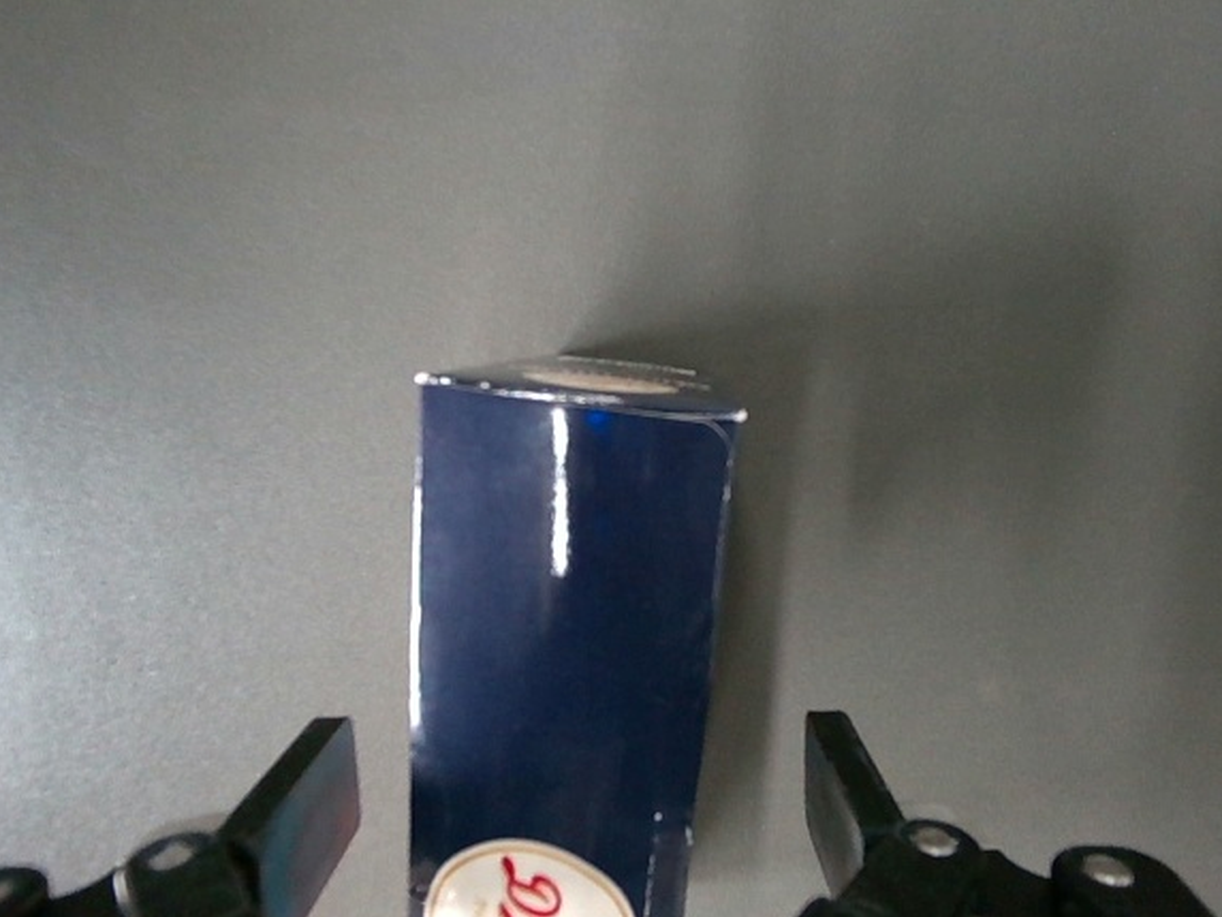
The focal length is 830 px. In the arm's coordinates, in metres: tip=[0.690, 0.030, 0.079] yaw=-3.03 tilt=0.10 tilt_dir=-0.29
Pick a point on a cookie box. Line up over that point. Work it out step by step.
Cookie box: pixel (565, 657)
Where the gripper would land: (572, 719)
Error right in the image ≈ 0.009 m
Error up in the image ≈ 0.036 m
Image right, in the arm's axes = (cos(yaw), sin(yaw)) = (cos(-3.03), sin(-3.03)) = (-0.994, -0.111)
Image up, in the arm's axes = (-sin(yaw), cos(yaw)) = (0.111, -0.994)
Move = error right · image right + error up · image up = 0.009 · (-0.994, -0.111) + 0.036 · (0.111, -0.994) = (-0.005, -0.037) m
Goal = tip + move = (0.690, 0.030) + (-0.005, -0.037) = (0.685, -0.007) m
Distance to move = √((-0.005)² + (-0.037)²) = 0.037 m
Lined up before the move (within 0.02 m)? 0.037 ≥ 0.02, so no
